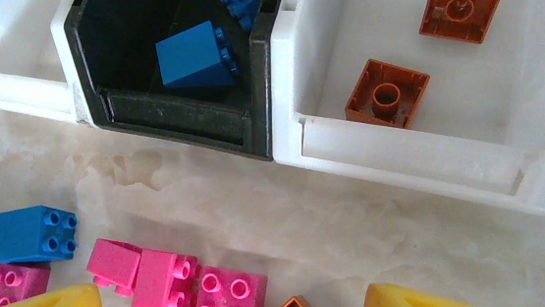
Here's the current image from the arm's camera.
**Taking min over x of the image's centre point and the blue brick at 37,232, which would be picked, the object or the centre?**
the object

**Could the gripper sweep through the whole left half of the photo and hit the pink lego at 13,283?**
yes

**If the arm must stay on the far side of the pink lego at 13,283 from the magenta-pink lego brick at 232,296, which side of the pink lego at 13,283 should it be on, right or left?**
left

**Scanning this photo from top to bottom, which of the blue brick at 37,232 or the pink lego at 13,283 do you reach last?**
the pink lego

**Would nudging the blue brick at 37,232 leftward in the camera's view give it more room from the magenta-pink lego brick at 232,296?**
yes

